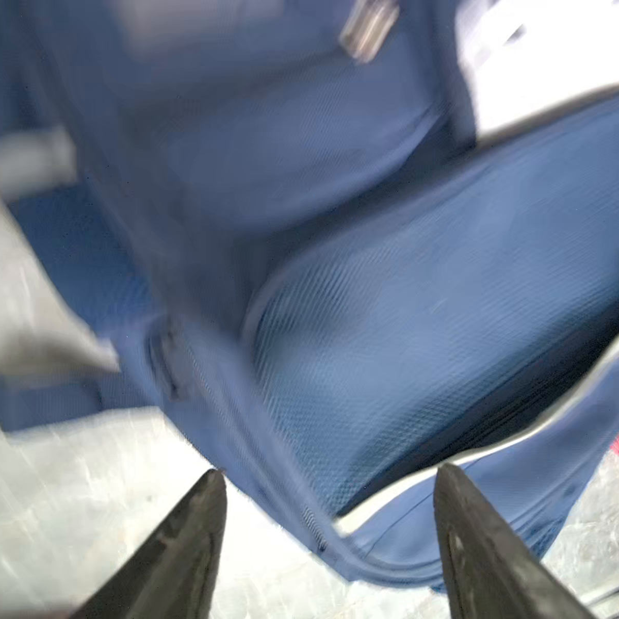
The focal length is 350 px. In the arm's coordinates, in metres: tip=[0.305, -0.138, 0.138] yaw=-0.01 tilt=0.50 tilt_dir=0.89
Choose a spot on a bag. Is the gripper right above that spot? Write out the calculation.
Bag: pixel (375, 302)
Where the gripper would land: (259, 364)
Error right in the image: about 0.032 m
Error up in the image: about 0.045 m
Image right, in the arm's axes = (cos(yaw), sin(yaw)) = (cos(-0.01), sin(-0.01)) = (1.000, -0.010)
Image up, in the arm's axes = (-sin(yaw), cos(yaw)) = (0.010, 1.000)
Move = error right * image right + error up * image up = 0.032 * (1.000, -0.010) + 0.045 * (0.010, 1.000) = (0.032, 0.045) m
New position = tip + move = (0.305, -0.138) + (0.032, 0.045) = (0.337, -0.093) m
Distance to move = sqrt(0.032^2 + 0.045^2) = 0.055 m
Lined up (within 0.02 m)? 0.055 >= 0.02, so no
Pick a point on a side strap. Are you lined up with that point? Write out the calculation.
Side strap: pixel (21, 403)
Where the gripper would land: (259, 364)
Error right in the image: about -0.124 m
Error up in the image: about -0.008 m
Image right, in the arm's axes = (cos(yaw), sin(yaw)) = (cos(-0.01), sin(-0.01)) = (1.000, -0.010)
Image up, in the arm's axes = (-sin(yaw), cos(yaw)) = (0.010, 1.000)
Move = error right * image right + error up * image up = -0.124 * (1.000, -0.010) + (-0.008) * (0.010, 1.000) = (-0.124, -0.007) m
New position = tip + move = (0.305, -0.138) + (-0.124, -0.007) = (0.181, -0.145) m
Distance to move = sqrt((-0.124)^2 + (-0.007)^2) = 0.124 m
Lined up (within 0.02 m)? 0.124 >= 0.02, so no
